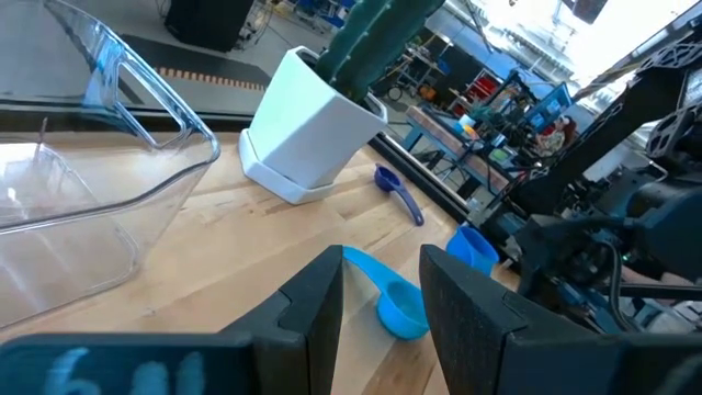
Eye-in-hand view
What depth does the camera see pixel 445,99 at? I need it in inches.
about 185.8 inches

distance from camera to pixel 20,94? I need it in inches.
about 10.8 inches

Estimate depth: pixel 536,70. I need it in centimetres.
about 447.0 centimetres

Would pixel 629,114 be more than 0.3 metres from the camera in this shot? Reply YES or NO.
YES

